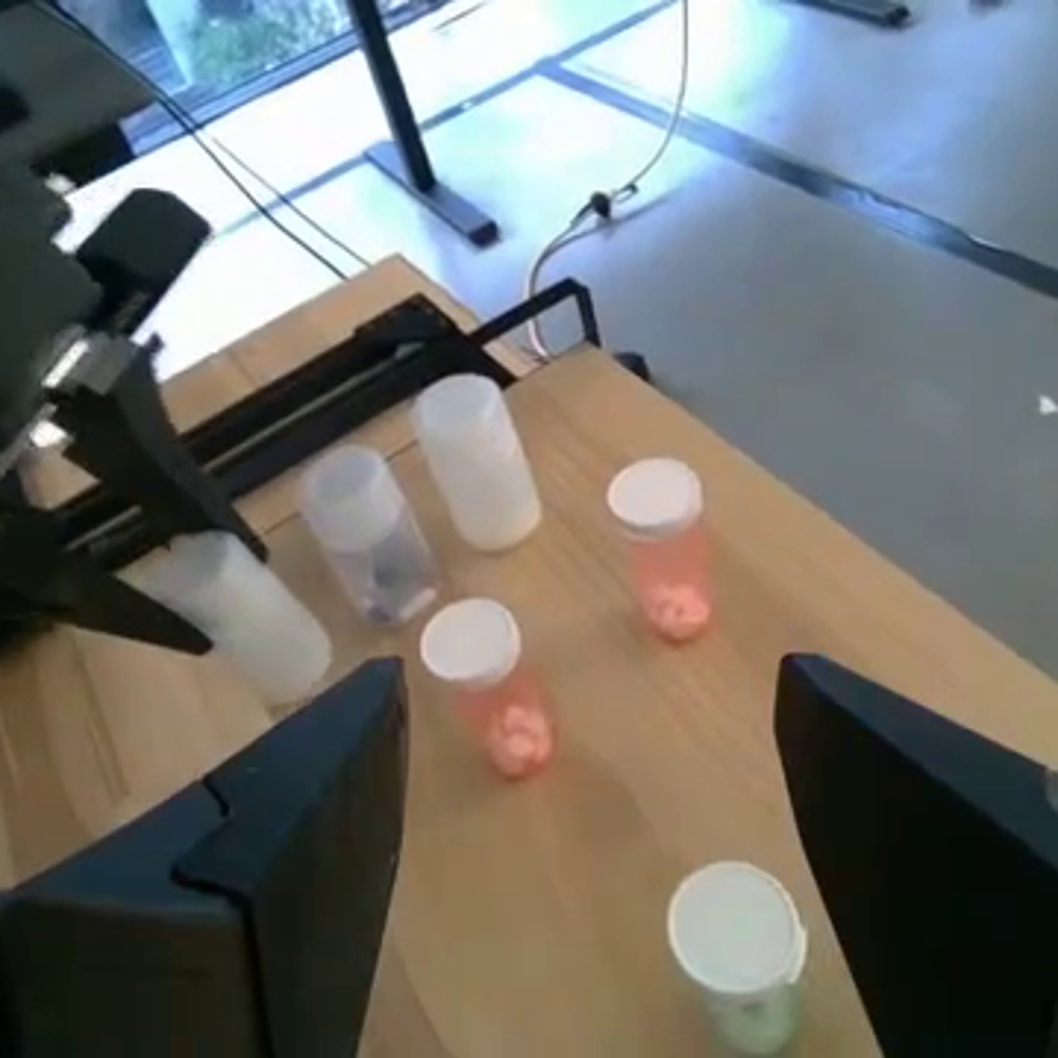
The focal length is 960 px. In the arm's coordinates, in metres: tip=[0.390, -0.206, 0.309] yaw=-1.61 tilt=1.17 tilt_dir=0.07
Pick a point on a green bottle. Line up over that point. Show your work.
Green bottle: pixel (739, 947)
Spot straight below the gripper: (710, 1012)
Error right in the image ≈ 0.008 m
Error up in the image ≈ 0.011 m
Image right, in the arm's axes = (cos(yaw), sin(yaw)) = (cos(-1.61), sin(-1.61)) = (-0.039, -0.999)
Image up, in the arm's axes = (-sin(yaw), cos(yaw)) = (0.999, -0.039)
Move = error right * image right + error up * image up = 0.008 * (-0.039, -0.999) + 0.011 * (0.999, -0.039) = (0.011, -0.008) m
Target = tip + move = (0.390, -0.206) + (0.011, -0.008) = (0.401, -0.214) m
Length of the move = sqrt(0.011^2 + (-0.008)^2) = 0.014 m
Lined up to begin with (within 0.02 m)? 0.014 < 0.02, so yes
